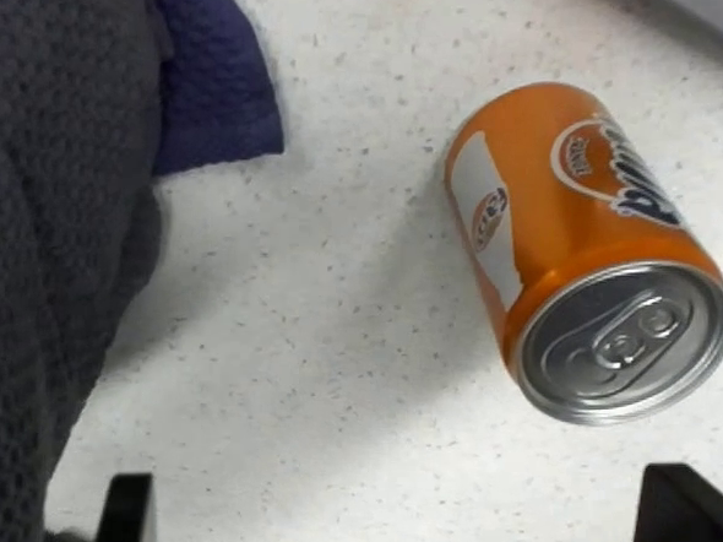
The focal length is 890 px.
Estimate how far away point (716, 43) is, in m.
0.279
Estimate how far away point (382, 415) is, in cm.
38.7
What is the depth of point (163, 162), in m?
0.299
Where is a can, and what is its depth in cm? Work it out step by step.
Position in the image: (598, 276)
Opposite edges: (490, 316), (665, 194)
Apparent span = √((665 - 490)² + (316 - 194)²) = 213 px
Real span ≈ 5.4 cm
Distance = focal length × real span / apparent span = 890 × 5.4 / 213 = 22.6 cm
